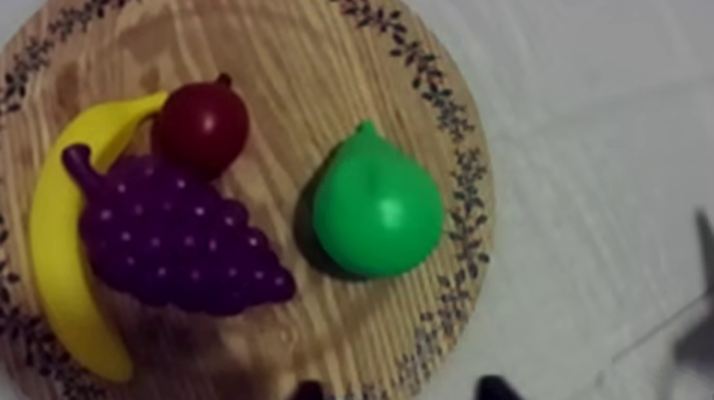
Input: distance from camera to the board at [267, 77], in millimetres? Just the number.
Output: 337
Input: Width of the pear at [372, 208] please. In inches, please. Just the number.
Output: 2.9
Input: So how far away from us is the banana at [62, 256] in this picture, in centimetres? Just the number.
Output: 25.3
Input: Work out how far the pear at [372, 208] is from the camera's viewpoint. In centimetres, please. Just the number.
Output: 28.5
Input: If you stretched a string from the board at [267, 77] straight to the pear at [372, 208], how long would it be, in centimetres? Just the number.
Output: 12.2
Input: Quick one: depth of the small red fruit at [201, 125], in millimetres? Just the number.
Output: 275
